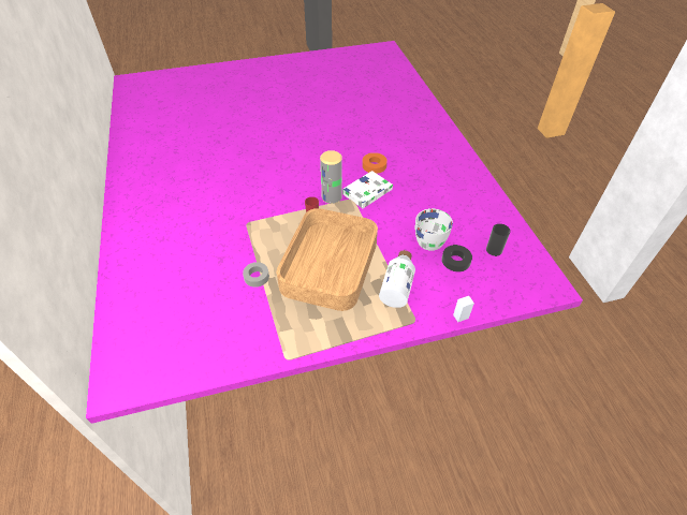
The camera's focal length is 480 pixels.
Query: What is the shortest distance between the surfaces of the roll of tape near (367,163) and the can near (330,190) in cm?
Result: 11.8
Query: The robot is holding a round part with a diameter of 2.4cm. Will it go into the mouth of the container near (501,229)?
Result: yes
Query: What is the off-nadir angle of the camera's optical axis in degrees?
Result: 41
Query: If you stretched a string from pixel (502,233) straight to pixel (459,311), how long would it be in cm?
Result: 25.1
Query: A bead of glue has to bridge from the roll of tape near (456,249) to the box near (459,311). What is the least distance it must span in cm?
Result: 10.9
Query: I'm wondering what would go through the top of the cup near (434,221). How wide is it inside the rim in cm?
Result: 8.1
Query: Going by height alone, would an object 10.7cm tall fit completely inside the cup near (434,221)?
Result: no
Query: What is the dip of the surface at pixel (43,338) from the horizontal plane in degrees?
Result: 90
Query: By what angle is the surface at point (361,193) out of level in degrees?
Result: 1
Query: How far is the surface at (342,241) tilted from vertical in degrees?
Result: 90
